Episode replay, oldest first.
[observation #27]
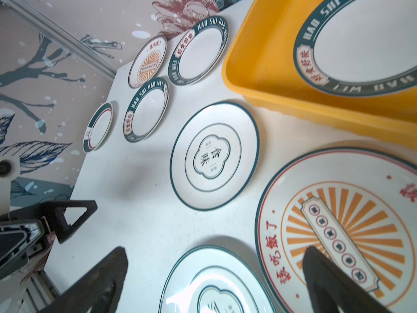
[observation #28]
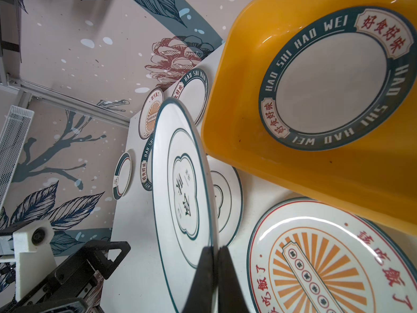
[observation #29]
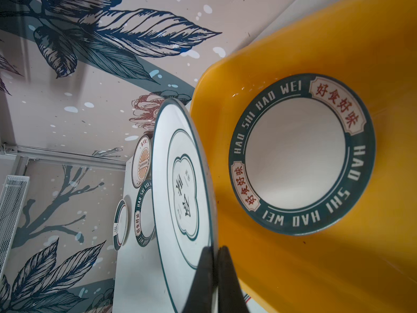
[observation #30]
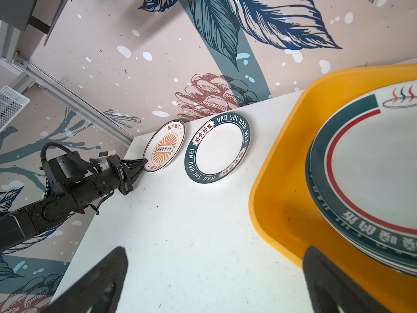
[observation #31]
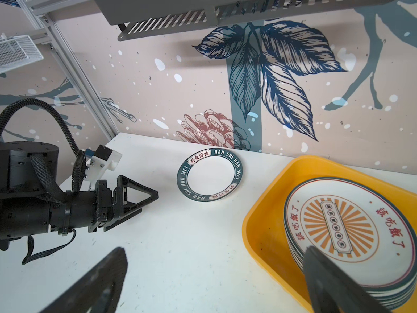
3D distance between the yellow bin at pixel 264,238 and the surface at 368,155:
32.1 centimetres
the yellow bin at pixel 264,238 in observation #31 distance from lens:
35.0 centimetres
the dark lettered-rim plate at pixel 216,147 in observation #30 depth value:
42.6 centimetres
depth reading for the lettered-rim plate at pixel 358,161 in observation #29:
15.7 centimetres
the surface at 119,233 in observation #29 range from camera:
75.3 centimetres
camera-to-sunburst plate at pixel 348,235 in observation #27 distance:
17.7 centimetres
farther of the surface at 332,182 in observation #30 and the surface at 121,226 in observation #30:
the surface at 121,226 in observation #30
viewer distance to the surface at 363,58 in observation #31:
31.6 centimetres
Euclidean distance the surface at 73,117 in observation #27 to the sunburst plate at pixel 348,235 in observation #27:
85.6 centimetres
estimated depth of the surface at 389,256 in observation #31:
24.8 centimetres
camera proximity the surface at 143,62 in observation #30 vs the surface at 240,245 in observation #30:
the surface at 240,245 in observation #30
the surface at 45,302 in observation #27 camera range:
49.9 centimetres
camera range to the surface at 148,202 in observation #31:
33.9 centimetres
